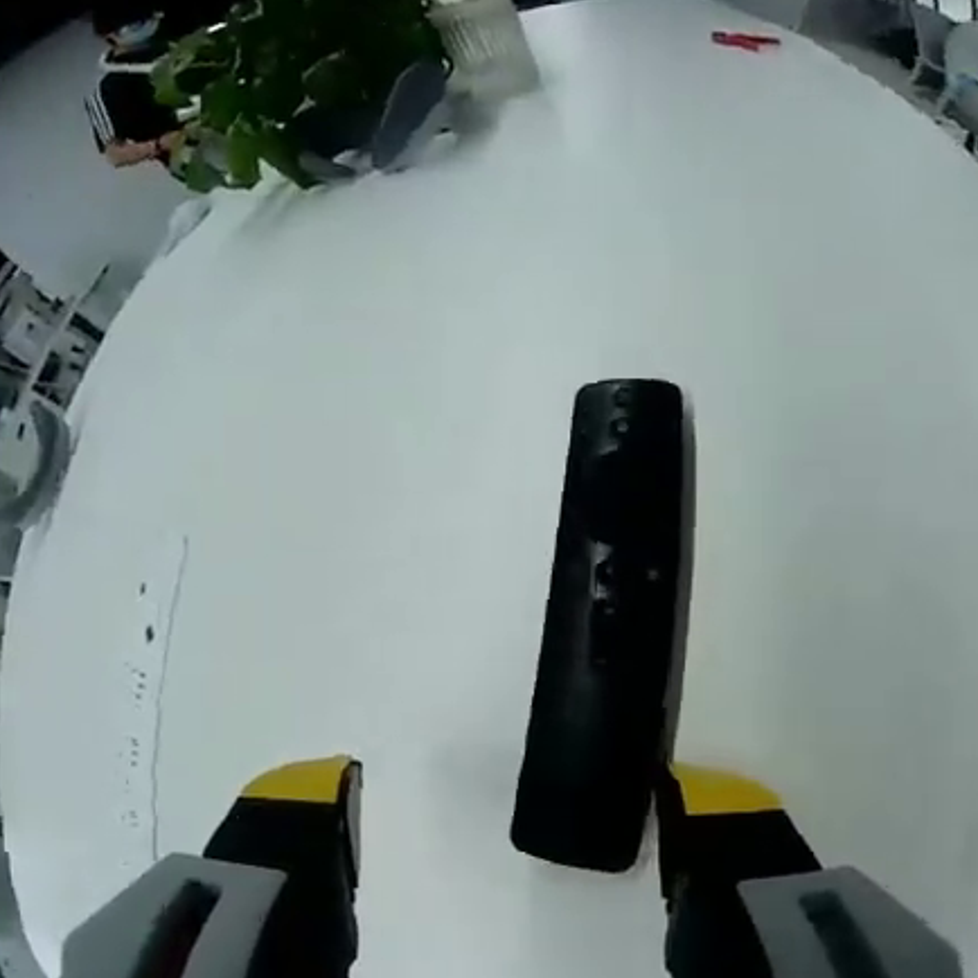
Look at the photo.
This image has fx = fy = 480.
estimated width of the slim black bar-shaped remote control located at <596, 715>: 3.8 centimeters.
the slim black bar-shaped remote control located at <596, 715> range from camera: 12.2 centimeters.
